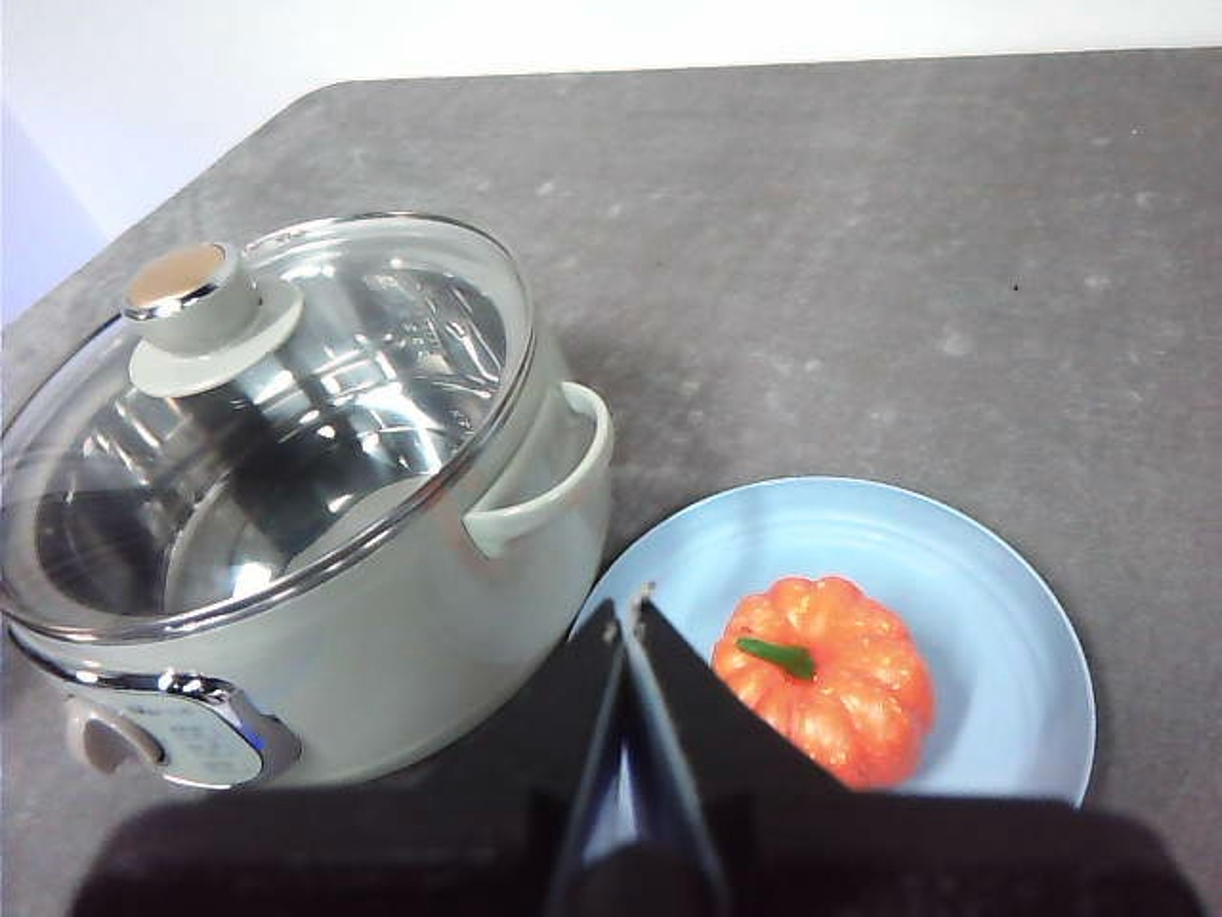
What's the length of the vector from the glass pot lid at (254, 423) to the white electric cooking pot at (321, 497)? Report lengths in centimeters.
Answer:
About 5.3 cm
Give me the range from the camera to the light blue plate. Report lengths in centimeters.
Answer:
About 32.6 cm
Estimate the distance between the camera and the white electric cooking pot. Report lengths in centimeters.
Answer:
About 46.1 cm
